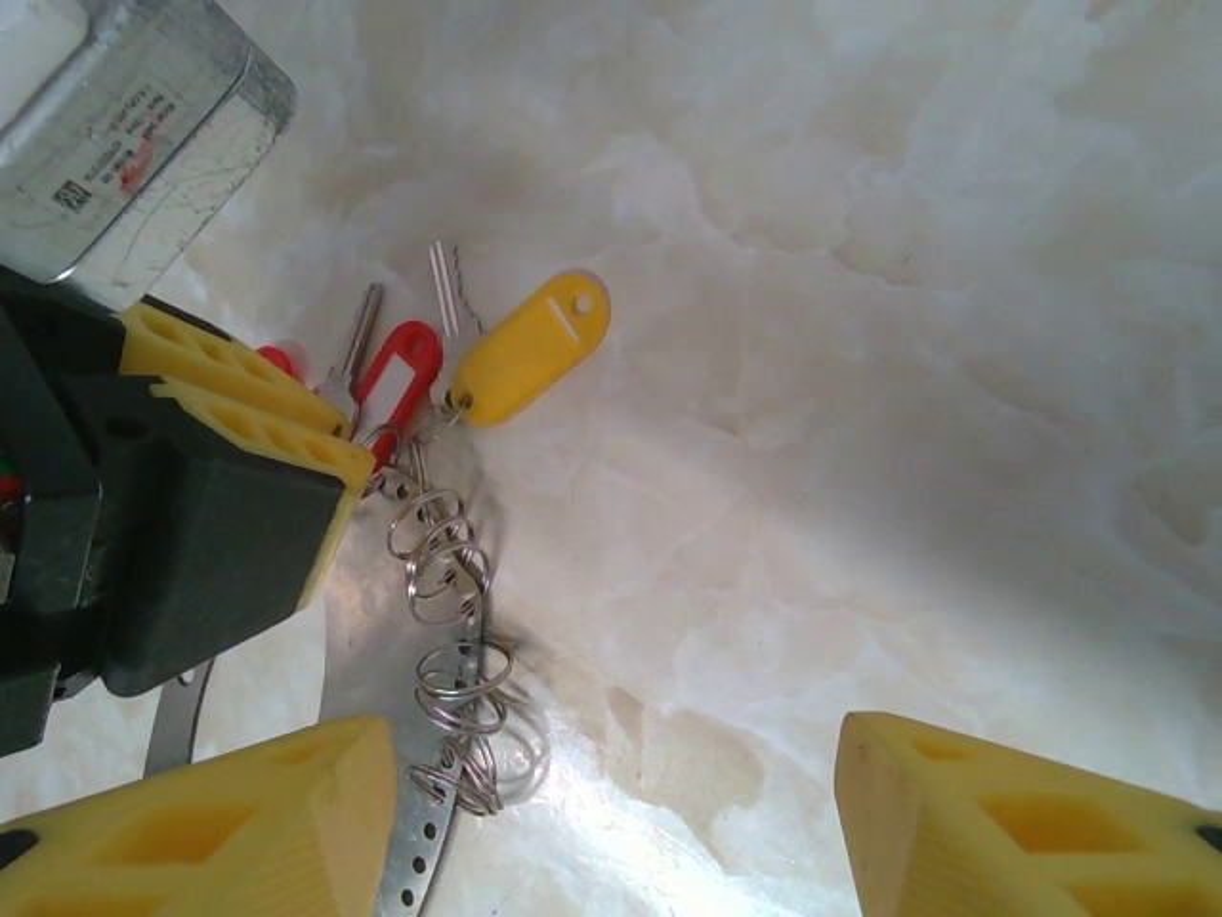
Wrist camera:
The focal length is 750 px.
Query: I need the length of the yellow-headed key at x=558, y=325.
a) 0.047 m b) 0.031 m
Result: a) 0.047 m
Query: Distance of the yellow-headed key at x=558, y=325 from the lens?
a) 0.318 m b) 0.189 m
Result: b) 0.189 m
